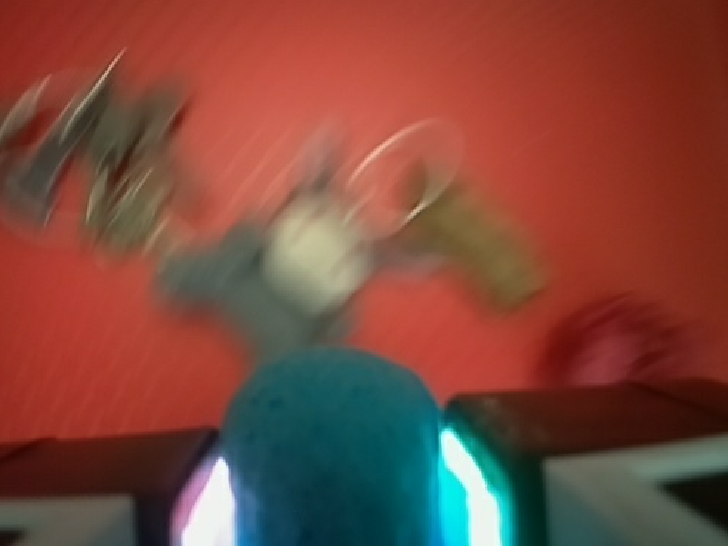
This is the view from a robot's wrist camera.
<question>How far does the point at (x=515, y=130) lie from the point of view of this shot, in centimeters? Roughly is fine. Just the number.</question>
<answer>20</answer>
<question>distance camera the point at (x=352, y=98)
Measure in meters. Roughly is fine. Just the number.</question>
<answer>0.19</answer>
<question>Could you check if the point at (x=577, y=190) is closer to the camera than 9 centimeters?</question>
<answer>No</answer>
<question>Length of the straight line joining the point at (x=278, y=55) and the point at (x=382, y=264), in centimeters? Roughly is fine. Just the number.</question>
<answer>9</answer>
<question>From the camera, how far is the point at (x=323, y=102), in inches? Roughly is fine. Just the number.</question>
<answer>7</answer>
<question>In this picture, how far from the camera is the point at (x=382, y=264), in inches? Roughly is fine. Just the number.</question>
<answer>7</answer>
